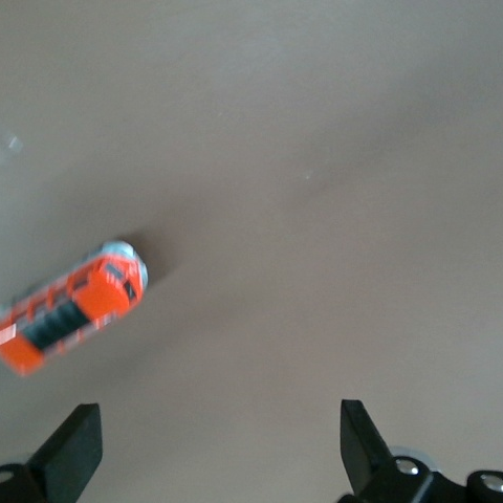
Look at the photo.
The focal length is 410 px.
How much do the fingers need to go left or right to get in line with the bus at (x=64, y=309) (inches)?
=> left: 5.0
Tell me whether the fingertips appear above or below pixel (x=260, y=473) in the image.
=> above
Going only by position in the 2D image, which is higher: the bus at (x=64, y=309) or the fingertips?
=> the bus at (x=64, y=309)
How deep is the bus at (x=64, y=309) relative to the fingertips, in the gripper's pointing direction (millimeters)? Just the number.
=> 136
